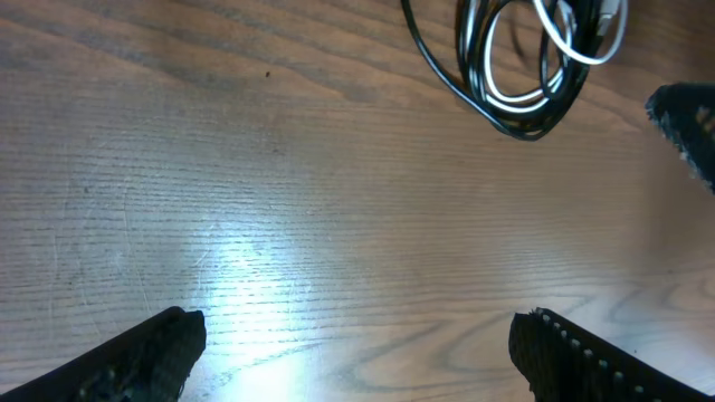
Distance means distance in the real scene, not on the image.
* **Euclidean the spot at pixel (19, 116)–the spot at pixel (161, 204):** 71 millimeters.
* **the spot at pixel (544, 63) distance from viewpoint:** 260 millimeters.
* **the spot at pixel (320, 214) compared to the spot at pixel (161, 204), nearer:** The spot at pixel (161, 204).
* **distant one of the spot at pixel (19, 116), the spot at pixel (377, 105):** The spot at pixel (377, 105).
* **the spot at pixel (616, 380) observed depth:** 67 millimeters.
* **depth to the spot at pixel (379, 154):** 240 millimeters.
